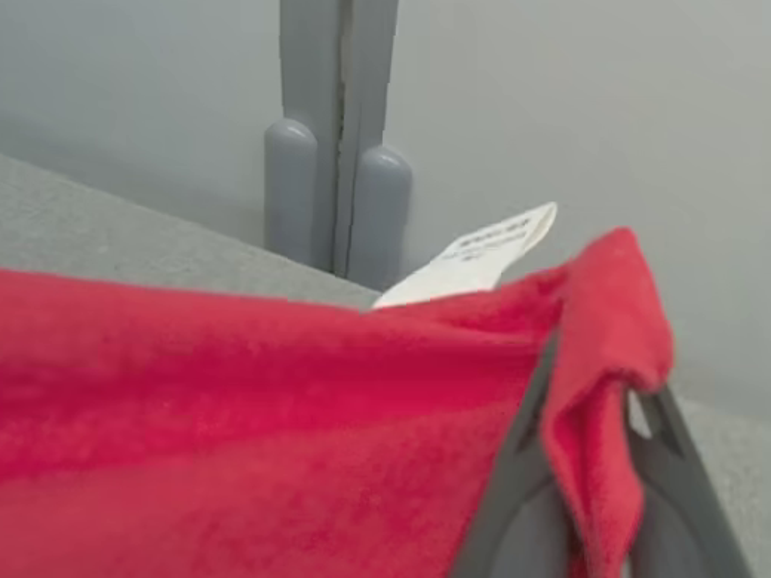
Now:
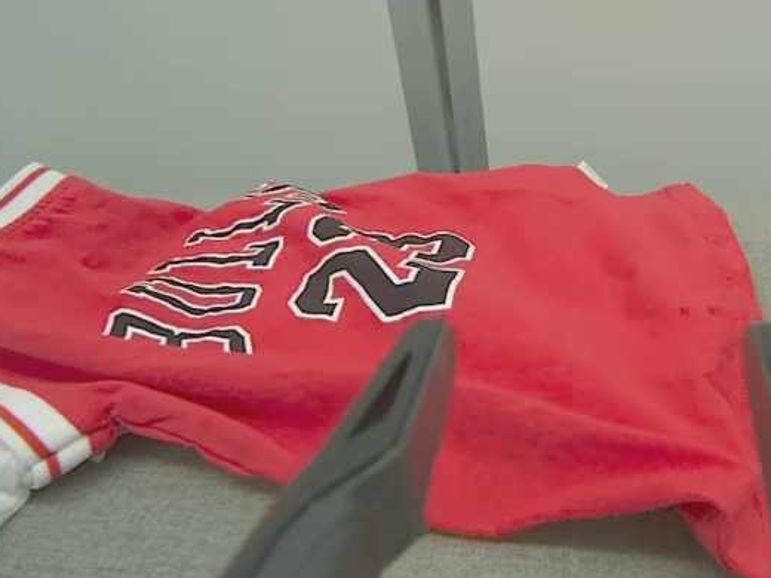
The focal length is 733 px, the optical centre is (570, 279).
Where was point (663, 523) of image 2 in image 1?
out of view
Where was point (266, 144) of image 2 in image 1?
out of view
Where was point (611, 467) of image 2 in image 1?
out of view
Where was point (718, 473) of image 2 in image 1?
out of view
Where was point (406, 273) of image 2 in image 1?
out of view
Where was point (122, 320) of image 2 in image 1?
out of view
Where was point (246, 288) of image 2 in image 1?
out of view
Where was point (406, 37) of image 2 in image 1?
out of view
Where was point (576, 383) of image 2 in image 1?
out of view
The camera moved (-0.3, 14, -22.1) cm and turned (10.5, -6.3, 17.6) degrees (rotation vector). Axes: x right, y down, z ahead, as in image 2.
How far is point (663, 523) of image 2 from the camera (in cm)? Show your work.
Match in image 1: out of view, so can't triangulate
Depth by eye ≈ 23.2 cm
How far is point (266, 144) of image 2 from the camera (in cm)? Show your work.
Match in image 1: out of view, so can't triangulate
Depth by eye ≈ 77.1 cm
